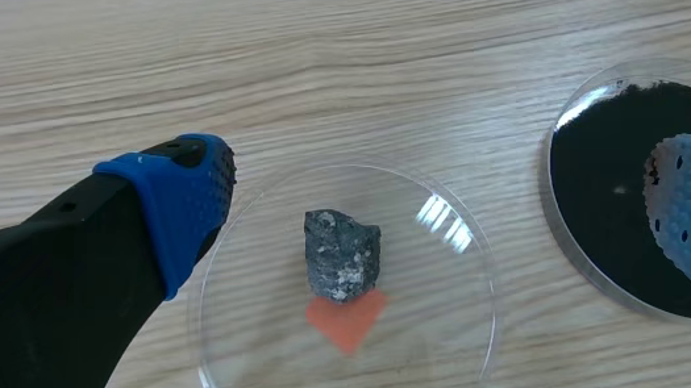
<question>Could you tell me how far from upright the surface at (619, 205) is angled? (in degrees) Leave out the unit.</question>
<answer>87</answer>
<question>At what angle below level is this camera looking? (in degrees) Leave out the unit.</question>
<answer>71</answer>
